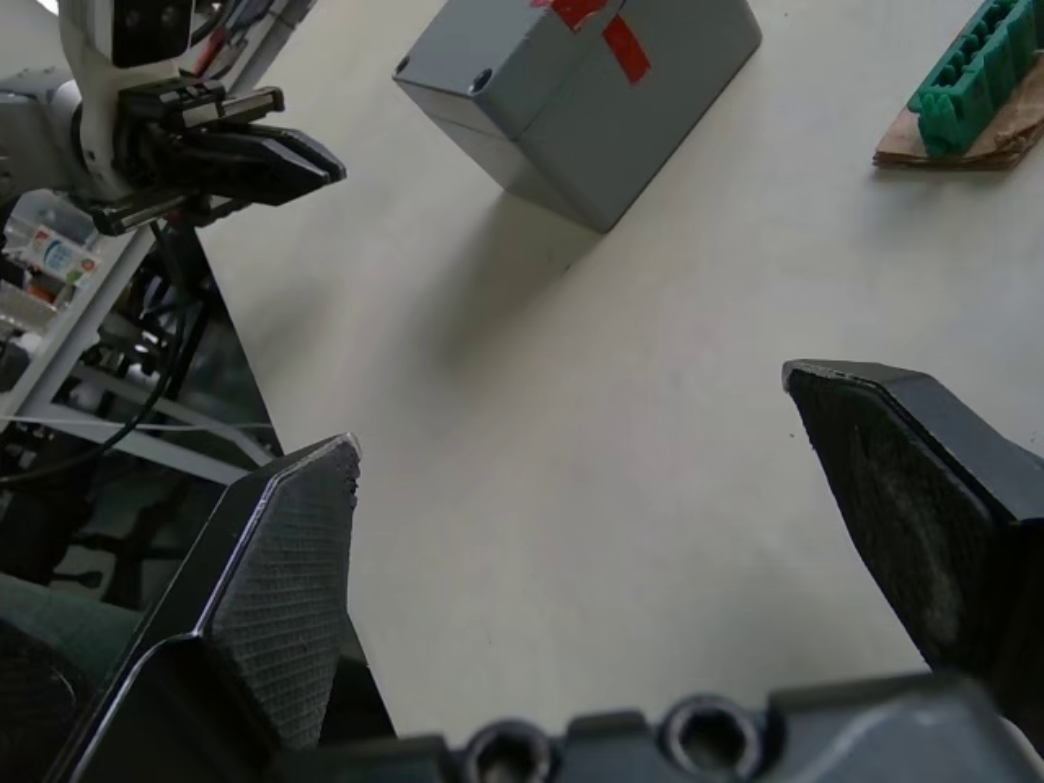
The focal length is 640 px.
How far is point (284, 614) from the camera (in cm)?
7.1
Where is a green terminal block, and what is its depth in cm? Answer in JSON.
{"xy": [990, 56], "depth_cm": 13.9}
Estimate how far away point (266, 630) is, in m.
0.067
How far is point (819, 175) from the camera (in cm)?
17.5
